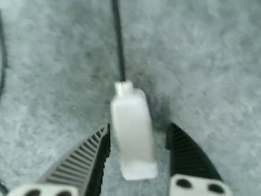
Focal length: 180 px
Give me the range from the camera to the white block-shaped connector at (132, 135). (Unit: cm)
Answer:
12.3 cm
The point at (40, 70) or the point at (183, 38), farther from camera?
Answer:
The point at (40, 70)
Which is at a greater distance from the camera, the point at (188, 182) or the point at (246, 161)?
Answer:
The point at (246, 161)
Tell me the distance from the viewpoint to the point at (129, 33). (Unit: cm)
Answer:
11.7 cm
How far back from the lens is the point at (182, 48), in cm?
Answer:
11.5 cm
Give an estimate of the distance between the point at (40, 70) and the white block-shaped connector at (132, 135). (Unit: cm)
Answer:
8.4 cm
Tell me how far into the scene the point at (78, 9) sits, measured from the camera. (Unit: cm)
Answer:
12.0 cm
